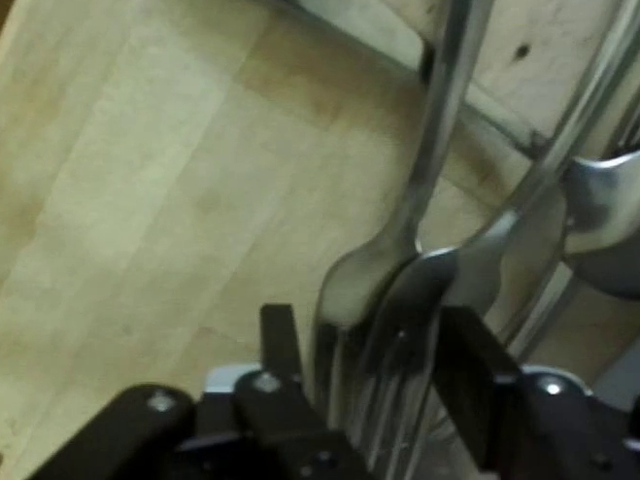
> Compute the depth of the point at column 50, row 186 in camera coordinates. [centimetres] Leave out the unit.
15.1
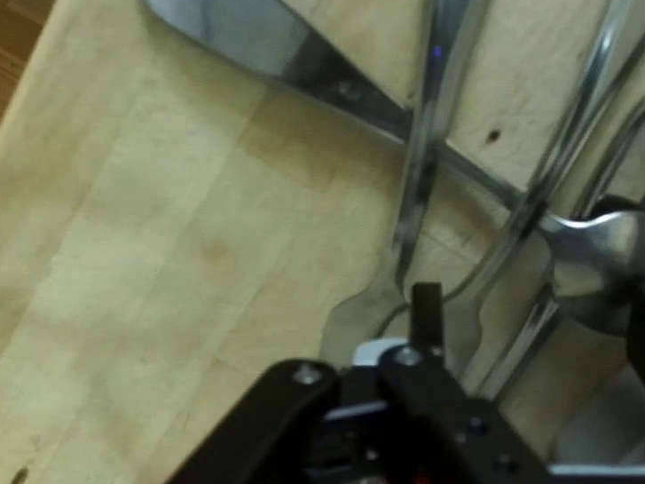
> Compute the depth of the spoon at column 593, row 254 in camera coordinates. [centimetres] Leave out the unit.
15.9
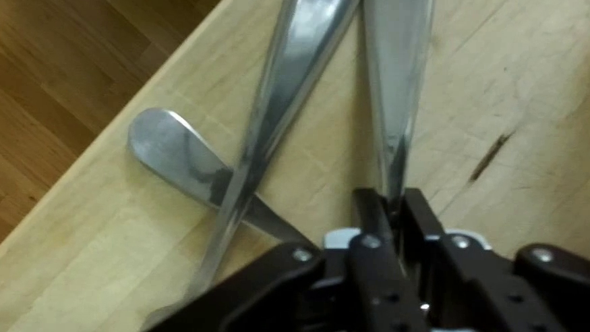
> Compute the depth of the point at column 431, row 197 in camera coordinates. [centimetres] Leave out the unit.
17.9
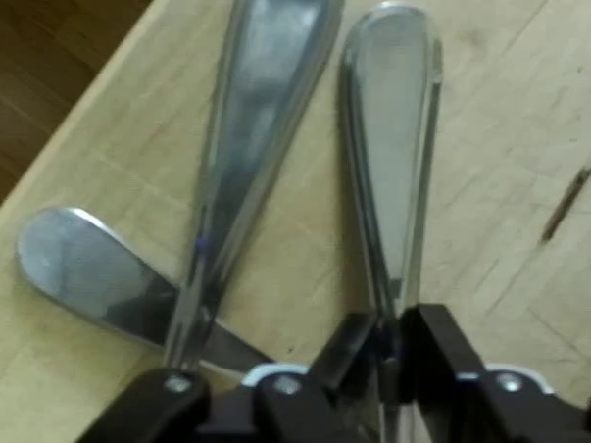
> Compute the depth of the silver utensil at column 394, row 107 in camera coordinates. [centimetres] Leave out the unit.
16.5
